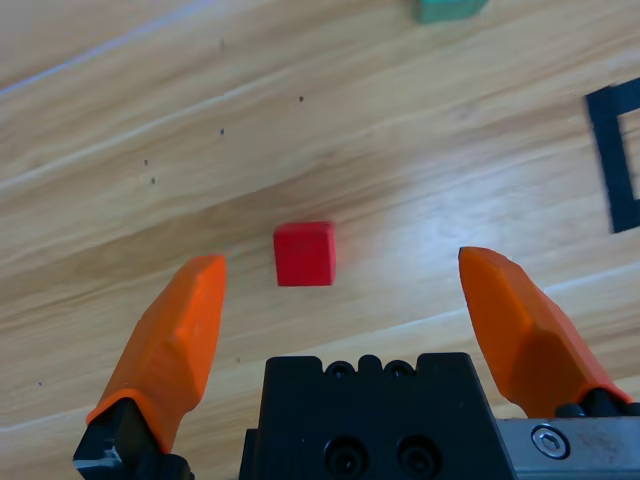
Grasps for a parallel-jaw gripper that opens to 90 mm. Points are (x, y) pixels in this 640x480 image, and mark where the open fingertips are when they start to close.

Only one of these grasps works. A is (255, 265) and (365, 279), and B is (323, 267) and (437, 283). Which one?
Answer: A

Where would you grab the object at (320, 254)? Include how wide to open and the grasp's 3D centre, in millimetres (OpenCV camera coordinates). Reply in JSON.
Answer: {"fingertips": [[269, 252], [348, 248]], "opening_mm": 62, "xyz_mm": [-8, 6, 306]}

